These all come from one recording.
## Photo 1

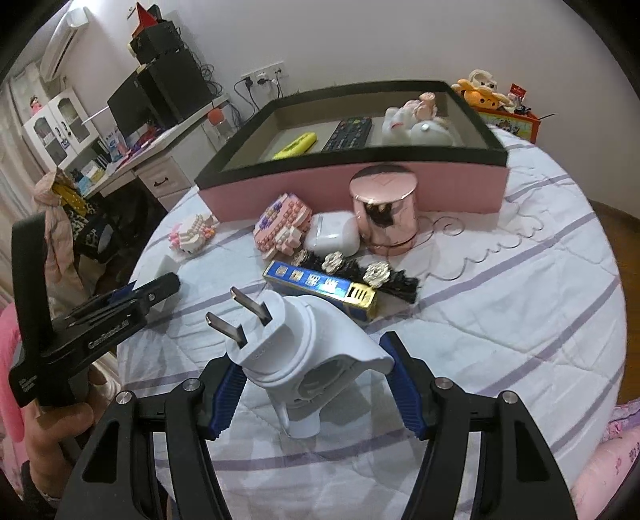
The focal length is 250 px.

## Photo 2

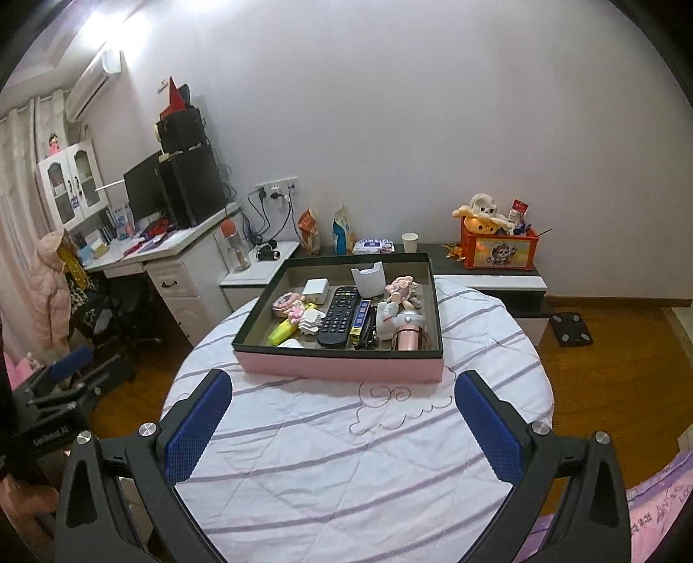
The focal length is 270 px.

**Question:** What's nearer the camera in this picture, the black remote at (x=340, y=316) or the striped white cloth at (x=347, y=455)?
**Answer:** striped white cloth

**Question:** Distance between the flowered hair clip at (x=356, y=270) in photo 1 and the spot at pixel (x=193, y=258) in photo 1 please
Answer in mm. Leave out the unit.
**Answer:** 173

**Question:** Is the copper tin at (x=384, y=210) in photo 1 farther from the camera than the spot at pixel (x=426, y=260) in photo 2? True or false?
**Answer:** False

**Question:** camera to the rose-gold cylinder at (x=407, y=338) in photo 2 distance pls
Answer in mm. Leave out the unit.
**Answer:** 325

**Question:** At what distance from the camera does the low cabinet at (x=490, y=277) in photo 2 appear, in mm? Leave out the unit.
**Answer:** 962

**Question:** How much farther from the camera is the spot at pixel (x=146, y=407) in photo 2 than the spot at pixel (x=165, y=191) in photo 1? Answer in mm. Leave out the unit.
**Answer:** 188

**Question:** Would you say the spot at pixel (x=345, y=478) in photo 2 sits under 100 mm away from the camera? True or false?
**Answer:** False

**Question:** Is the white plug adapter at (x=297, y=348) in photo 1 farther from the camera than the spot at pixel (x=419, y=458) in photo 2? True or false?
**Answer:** False

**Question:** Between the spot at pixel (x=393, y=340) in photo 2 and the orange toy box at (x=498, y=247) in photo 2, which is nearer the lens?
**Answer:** spot at pixel (x=393, y=340) in photo 2

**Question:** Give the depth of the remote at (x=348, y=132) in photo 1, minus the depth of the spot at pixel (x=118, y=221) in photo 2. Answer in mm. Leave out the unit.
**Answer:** -1327

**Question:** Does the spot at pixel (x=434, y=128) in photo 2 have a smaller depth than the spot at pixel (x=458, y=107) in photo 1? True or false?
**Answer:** False

